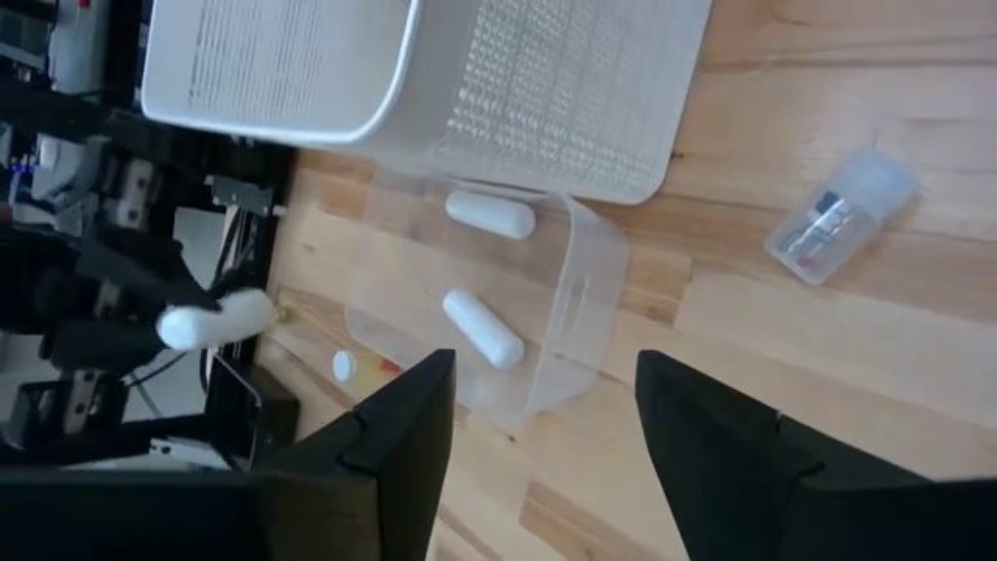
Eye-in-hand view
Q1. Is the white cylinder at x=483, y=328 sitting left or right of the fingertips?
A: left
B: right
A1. A: left

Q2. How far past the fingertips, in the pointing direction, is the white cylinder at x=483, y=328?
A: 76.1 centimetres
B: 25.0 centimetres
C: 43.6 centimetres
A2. B: 25.0 centimetres

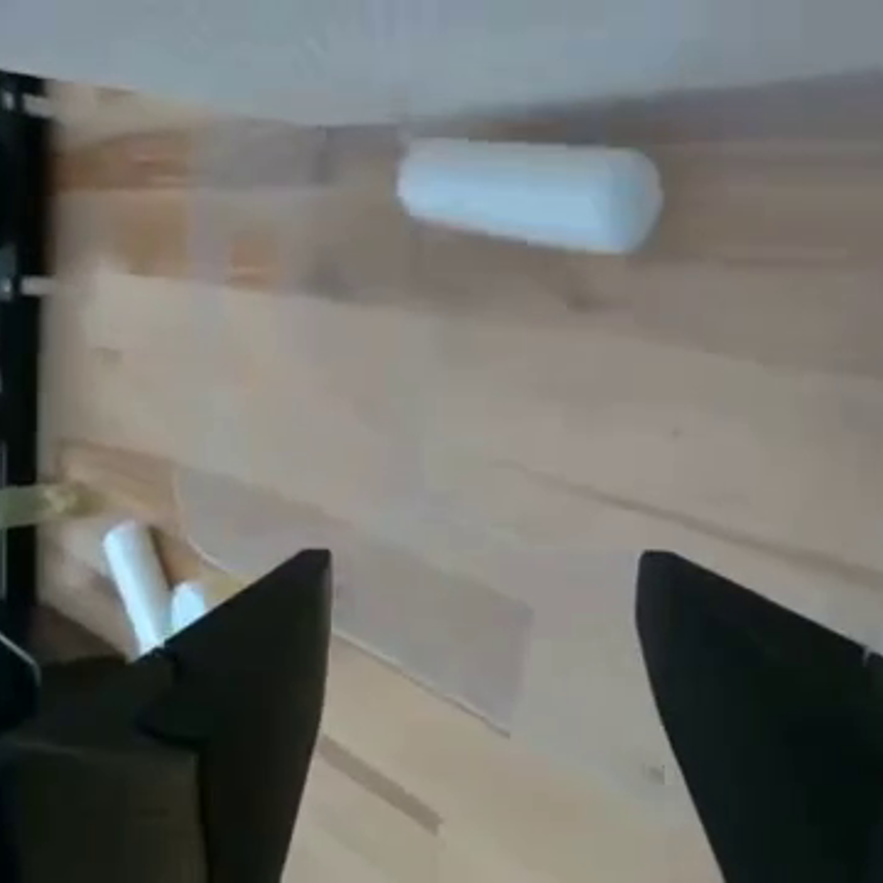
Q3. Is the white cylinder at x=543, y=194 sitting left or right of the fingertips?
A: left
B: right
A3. B: right

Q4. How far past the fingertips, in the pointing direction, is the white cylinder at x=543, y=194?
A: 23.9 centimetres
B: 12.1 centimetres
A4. B: 12.1 centimetres

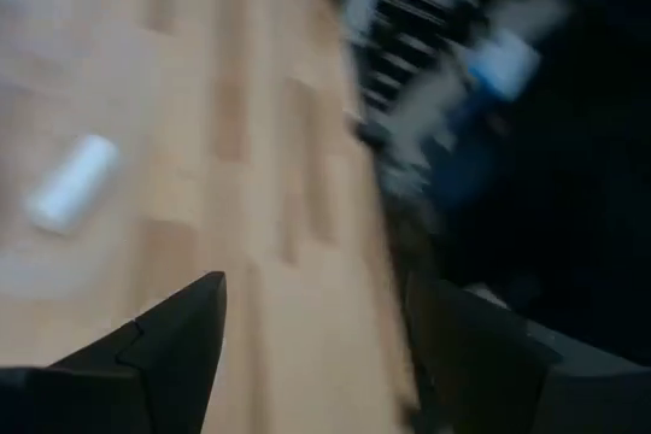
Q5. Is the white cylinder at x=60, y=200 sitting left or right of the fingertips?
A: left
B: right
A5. A: left

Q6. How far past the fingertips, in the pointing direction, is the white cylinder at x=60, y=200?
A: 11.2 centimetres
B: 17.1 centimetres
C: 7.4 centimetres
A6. B: 17.1 centimetres

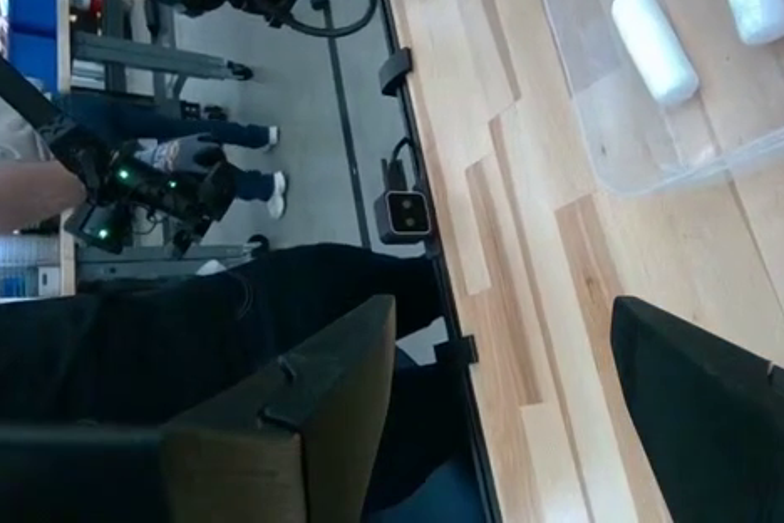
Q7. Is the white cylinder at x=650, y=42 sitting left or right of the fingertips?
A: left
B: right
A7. B: right

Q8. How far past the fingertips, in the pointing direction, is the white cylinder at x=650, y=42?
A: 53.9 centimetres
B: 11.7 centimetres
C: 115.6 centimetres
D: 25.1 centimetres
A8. D: 25.1 centimetres

